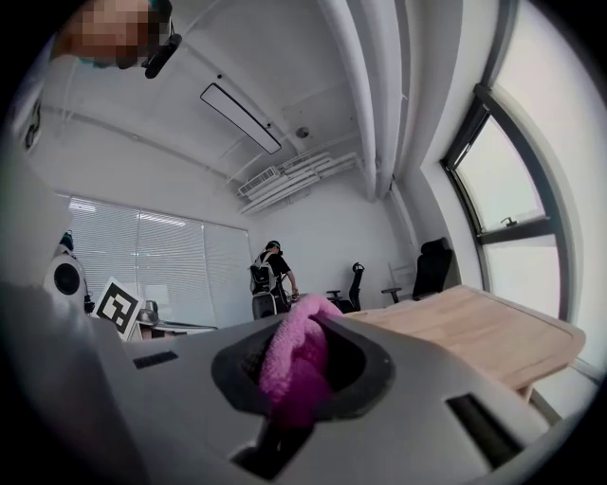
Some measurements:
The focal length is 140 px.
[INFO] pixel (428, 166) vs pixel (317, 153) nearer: pixel (428, 166)
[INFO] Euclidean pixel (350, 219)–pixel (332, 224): 1.1 ft
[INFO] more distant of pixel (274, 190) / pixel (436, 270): pixel (274, 190)
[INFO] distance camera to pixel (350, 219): 8.1 ft
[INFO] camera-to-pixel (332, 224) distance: 8.5 ft
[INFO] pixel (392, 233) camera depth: 7.0 ft
